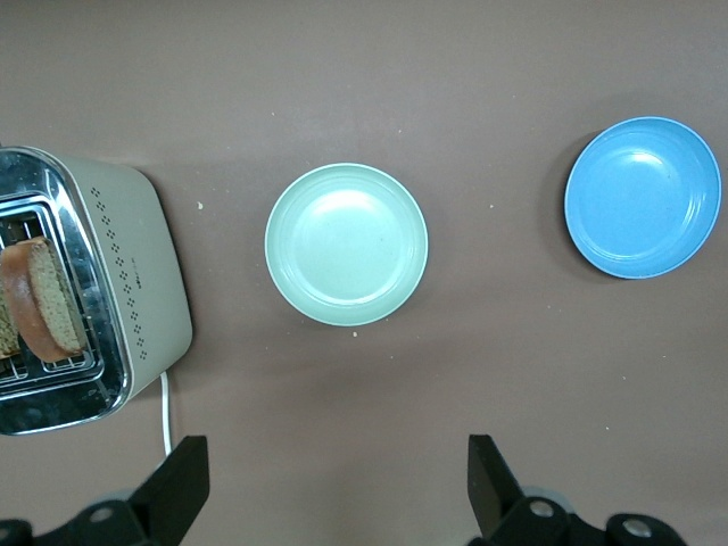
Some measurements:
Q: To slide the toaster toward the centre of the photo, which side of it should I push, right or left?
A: Left.
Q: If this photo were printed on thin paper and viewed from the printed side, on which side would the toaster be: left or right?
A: Left.
